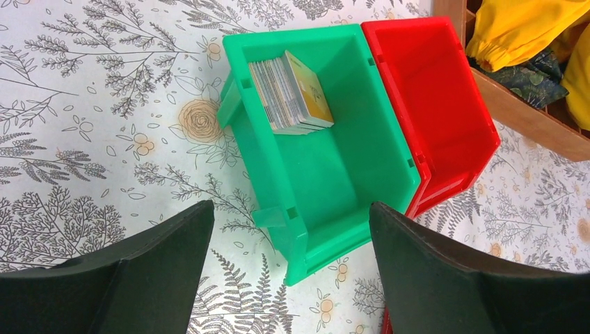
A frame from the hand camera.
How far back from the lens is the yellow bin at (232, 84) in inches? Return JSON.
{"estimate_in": null}
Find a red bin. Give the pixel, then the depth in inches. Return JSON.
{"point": [434, 104], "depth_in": 13.1}
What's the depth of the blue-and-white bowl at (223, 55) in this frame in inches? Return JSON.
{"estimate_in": null}
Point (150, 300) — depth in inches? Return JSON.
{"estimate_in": 3.4}
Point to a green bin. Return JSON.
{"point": [335, 181]}
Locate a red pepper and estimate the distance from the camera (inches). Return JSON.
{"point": null, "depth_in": null}
